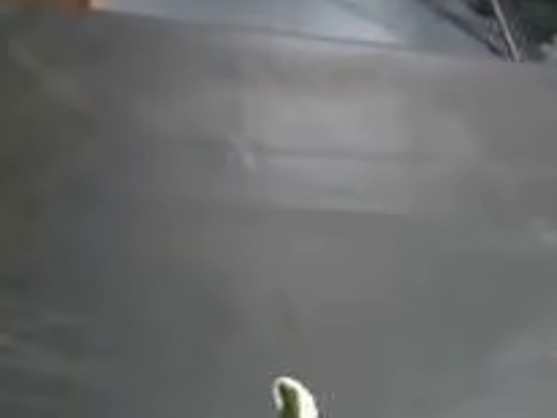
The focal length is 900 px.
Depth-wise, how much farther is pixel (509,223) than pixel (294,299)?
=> approximately 4.8 cm
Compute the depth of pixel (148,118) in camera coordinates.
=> approximately 33.7 cm
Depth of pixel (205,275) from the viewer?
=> approximately 27.9 cm
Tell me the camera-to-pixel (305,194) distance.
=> approximately 31.9 cm
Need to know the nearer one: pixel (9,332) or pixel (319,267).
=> pixel (9,332)
